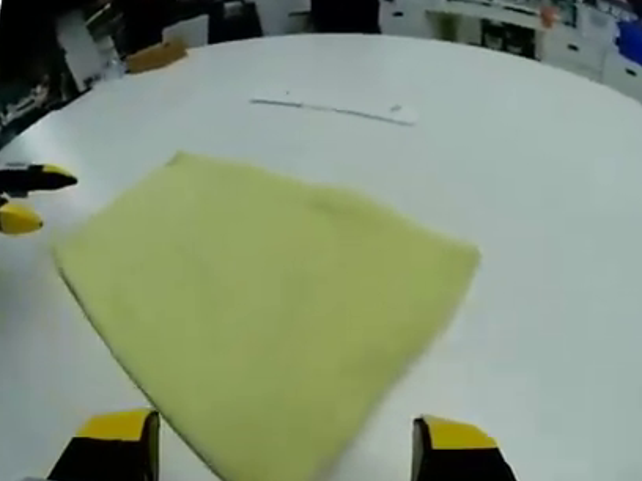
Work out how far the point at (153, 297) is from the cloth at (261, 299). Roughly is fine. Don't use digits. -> Nine centimetres.
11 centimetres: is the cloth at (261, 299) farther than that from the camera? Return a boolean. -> True
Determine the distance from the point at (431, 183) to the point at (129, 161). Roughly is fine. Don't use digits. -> Forty-two centimetres.
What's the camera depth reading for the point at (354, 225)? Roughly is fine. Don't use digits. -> Twenty-six centimetres.
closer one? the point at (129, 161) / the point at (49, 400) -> The point at (49, 400).
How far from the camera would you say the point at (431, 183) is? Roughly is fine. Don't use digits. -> Thirty centimetres.
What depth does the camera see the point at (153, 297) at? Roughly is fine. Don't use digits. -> Twenty-three centimetres.
